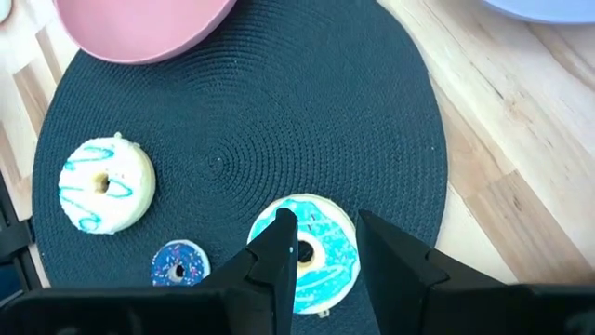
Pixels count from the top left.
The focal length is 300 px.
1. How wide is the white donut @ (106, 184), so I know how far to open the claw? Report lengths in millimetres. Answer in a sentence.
In reality, the white donut @ (106, 184) is 82 mm wide.
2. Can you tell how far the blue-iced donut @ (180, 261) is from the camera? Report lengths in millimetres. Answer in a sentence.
The blue-iced donut @ (180, 261) lies at roughly 243 mm from the camera.
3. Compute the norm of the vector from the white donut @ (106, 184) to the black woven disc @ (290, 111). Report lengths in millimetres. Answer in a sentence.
A string stretched from the white donut @ (106, 184) to the black woven disc @ (290, 111) would measure 172 mm.
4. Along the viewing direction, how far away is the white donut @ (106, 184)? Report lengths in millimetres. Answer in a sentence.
Measured from the camera, the white donut @ (106, 184) is 260 mm away.
